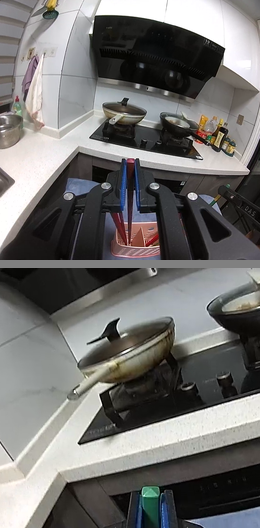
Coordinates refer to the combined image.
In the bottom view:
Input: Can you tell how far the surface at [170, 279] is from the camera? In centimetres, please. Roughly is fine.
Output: 100cm.
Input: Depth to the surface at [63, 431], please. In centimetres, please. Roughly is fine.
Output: The depth is 96cm.
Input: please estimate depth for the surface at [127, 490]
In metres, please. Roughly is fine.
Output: Looks like 0.71m.
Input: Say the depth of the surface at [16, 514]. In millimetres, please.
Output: Estimated at 620mm.
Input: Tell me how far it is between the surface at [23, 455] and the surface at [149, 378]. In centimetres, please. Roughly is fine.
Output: 44cm or so.
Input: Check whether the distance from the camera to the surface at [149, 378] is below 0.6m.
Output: No
